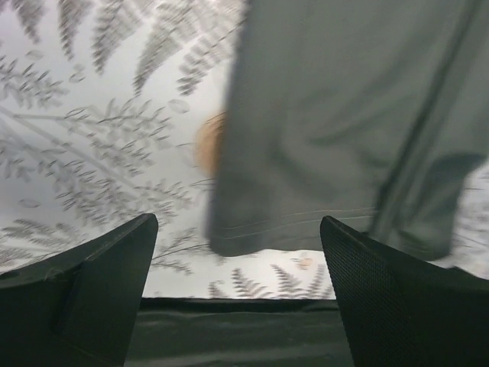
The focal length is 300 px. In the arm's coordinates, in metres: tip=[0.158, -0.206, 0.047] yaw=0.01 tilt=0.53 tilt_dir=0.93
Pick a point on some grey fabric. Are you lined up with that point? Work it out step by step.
Grey fabric: pixel (338, 78)
Going straight down, the gripper lands at: (217, 192)
Gap right in the image ≈ 0.072 m
Gap up in the image ≈ 0.062 m
Image right, in the arm's axes = (cos(yaw), sin(yaw)) = (cos(0.01), sin(0.01)) = (1.000, 0.010)
Image up, in the arm's axes = (-sin(yaw), cos(yaw)) = (-0.010, 1.000)
Move = gap right × image right + gap up × image up = 0.072 × (1.000, 0.010) + 0.062 × (-0.010, 1.000) = (0.071, 0.063) m
Target = tip + move = (0.158, -0.206) + (0.071, 0.063) = (0.229, -0.143) m
Length of the move = √(0.071² + 0.063²) = 0.095 m
Lined up (within 0.02 m)? 0.095 ≥ 0.02, so no
